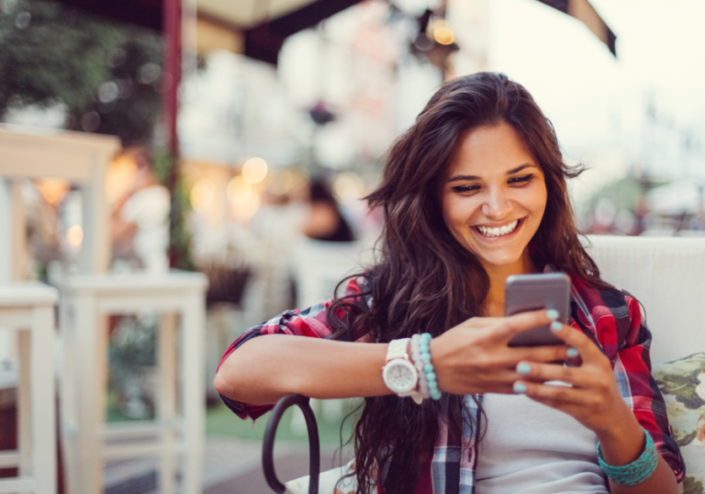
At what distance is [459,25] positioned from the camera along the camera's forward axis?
151 inches

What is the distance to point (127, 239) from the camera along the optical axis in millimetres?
3904

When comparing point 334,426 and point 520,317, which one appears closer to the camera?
point 520,317

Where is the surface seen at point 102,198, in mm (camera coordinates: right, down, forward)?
(-992, -191, 2301)

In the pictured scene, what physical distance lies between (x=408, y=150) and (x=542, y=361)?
0.59 meters

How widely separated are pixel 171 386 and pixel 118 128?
14.9ft

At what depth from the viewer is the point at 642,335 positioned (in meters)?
1.21

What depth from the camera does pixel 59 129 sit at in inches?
207

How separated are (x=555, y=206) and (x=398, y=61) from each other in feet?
8.79

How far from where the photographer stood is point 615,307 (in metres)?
1.21

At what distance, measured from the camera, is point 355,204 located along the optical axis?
10.9 meters

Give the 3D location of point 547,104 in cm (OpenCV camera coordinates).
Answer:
(99, -73, 296)

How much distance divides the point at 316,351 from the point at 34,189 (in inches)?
98.1

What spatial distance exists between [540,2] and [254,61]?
79.1 inches

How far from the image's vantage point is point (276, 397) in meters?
1.02

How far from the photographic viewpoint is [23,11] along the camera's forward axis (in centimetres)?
393

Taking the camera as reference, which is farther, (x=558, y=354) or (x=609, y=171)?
(x=609, y=171)

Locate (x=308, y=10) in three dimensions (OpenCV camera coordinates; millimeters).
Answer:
(-267, -1449, 3555)

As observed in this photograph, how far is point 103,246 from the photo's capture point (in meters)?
2.33

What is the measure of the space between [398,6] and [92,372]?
8.78 ft

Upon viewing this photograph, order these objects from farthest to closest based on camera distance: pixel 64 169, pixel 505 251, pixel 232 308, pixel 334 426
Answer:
pixel 232 308 > pixel 334 426 > pixel 64 169 > pixel 505 251

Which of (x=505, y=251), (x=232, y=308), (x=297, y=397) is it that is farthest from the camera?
(x=232, y=308)

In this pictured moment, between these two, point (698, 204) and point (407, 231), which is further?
point (698, 204)
